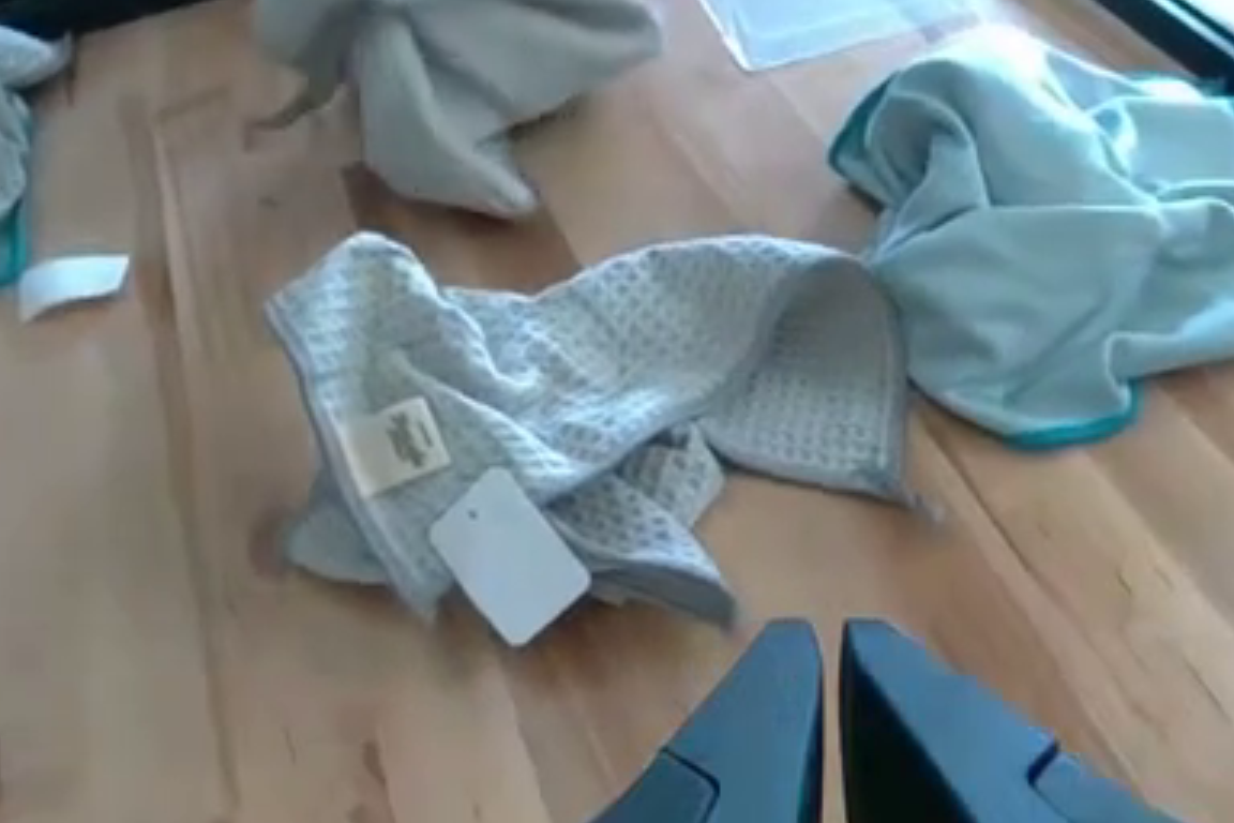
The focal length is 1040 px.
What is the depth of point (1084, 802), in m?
0.067
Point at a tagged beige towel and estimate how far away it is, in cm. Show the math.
Location: (467, 46)
Opposite edges: (255, 31), (573, 97)
Size in the image = sqrt((573 - 255)^2 + (97 - 31)^2) = 325 px
Real size ≈ 15.1 cm
Distance = focal length * real size / size in the image = 1040 * 15.1 / 325 = 48.3 cm
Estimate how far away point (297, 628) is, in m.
0.364
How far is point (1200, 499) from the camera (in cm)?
36.7
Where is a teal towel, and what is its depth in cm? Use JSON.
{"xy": [1094, 255], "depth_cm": 37.7}
